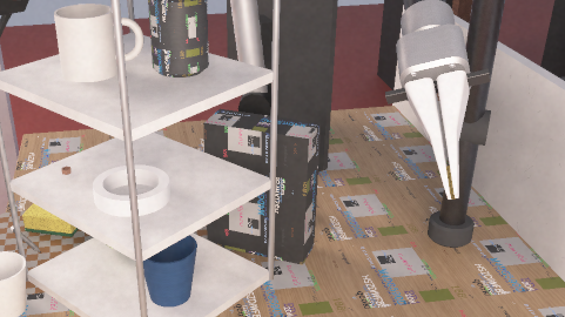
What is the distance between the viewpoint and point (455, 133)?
0.640 meters

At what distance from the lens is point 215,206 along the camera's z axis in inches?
36.46

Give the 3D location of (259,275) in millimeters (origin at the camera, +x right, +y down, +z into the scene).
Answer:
(-35, 176, 1057)

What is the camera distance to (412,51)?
2.243 feet

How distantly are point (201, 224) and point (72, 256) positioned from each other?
0.302 m

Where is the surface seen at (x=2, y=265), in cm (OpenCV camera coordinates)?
(-40.4, 15.5, 98.7)

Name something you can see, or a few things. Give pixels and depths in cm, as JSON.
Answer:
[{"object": "jar", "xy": [179, 27], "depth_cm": 86.9}, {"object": "mug", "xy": [91, 41], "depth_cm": 86.4}, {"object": "cup", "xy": [172, 276], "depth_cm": 94.8}]

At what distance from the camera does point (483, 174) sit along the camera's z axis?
1.313m

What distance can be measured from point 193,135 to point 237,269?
534mm

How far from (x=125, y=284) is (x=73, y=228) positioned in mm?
194

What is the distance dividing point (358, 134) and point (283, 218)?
52.4 cm

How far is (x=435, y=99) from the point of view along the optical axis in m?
0.663

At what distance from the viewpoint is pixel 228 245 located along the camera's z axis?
1139 mm

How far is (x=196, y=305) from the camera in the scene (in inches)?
38.79

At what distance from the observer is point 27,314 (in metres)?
0.975
